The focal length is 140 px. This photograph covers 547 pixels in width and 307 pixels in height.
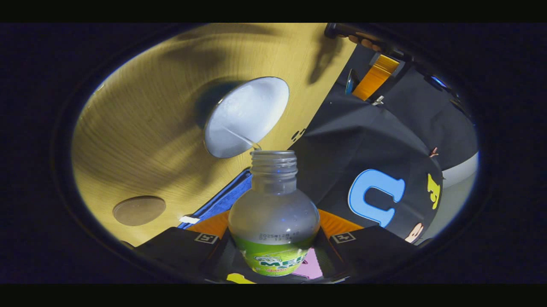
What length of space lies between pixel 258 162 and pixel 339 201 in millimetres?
538

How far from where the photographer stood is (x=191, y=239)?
0.068 meters

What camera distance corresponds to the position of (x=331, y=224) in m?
0.097

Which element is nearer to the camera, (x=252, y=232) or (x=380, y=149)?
(x=252, y=232)

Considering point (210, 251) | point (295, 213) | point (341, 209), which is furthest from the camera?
point (341, 209)

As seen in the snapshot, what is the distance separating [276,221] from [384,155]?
675 millimetres

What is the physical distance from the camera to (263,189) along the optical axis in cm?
9.1

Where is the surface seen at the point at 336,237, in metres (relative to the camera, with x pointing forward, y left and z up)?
(0.074, -0.043, -0.053)

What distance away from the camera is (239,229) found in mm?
84

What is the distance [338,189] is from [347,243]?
1.726 feet

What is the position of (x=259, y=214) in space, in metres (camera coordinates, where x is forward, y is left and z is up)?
(0.082, 0.007, -0.033)

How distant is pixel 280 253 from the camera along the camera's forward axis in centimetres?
8.1

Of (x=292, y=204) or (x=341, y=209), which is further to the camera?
(x=341, y=209)

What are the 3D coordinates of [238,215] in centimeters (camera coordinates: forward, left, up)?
(8.7, 2.1, -3.7)

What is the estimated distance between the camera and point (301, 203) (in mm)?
91

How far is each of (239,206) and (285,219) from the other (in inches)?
1.31

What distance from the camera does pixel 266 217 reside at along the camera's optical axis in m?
0.081

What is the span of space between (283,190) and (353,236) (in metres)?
0.062

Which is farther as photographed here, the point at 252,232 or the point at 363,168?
the point at 363,168

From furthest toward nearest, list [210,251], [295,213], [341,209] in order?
[341,209] → [295,213] → [210,251]

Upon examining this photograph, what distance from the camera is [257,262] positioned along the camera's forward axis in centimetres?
8.9

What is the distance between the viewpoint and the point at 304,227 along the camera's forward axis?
0.083 metres
